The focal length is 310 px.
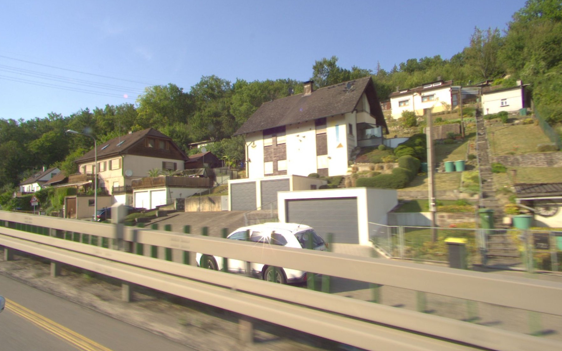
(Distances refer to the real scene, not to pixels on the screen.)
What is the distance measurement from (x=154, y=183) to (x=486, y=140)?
117 ft

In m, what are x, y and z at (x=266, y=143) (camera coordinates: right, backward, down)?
(-1.63, -34.06, -3.36)

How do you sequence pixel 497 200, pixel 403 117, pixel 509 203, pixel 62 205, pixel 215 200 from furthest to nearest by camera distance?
pixel 403 117
pixel 62 205
pixel 215 200
pixel 497 200
pixel 509 203

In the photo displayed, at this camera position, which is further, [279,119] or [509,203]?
[279,119]

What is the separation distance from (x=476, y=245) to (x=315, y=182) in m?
14.1

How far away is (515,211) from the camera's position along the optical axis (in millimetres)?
14440

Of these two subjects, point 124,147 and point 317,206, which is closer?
point 317,206

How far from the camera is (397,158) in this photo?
27377 millimetres

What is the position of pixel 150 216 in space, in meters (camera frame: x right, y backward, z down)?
(-11.11, -26.36, 3.38)

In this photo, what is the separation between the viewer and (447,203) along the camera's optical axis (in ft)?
61.0

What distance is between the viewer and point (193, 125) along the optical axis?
245 feet

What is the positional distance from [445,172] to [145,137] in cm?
3478

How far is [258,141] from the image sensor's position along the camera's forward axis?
34610 millimetres

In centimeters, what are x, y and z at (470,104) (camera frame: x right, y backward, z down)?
(2980, -4897, -1073)

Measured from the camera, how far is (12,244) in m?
5.25

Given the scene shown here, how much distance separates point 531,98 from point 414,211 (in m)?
37.6

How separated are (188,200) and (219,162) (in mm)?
19690

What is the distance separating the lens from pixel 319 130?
3042 centimetres

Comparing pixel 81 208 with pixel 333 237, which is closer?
pixel 333 237

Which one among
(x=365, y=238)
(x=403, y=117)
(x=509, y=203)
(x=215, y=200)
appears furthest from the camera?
(x=403, y=117)

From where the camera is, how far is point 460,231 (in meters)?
12.2

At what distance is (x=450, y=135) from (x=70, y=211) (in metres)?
43.6

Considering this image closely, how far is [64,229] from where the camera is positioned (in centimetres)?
483
